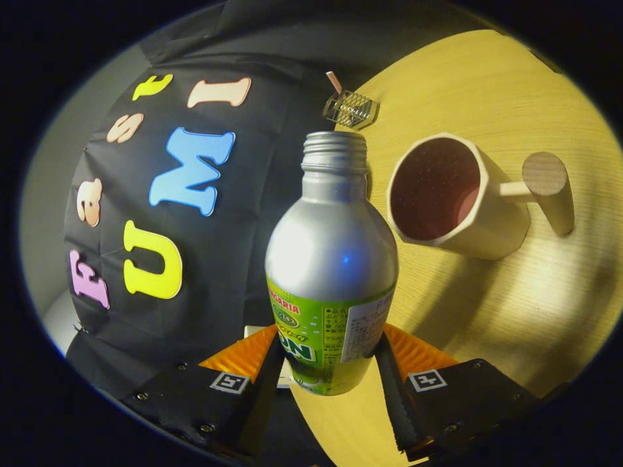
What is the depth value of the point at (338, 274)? 7.5 centimeters.
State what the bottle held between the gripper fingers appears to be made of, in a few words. shiny metal, likely aluminium
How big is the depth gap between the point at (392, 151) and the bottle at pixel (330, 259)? 28.6 centimeters.
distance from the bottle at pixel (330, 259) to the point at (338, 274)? 0.7 centimeters.
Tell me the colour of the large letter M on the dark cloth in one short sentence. The large letter M is blue.
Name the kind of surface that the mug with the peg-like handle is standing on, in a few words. a round-edged wooden tabletop
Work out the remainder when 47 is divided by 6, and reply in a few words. The remainder is 5.
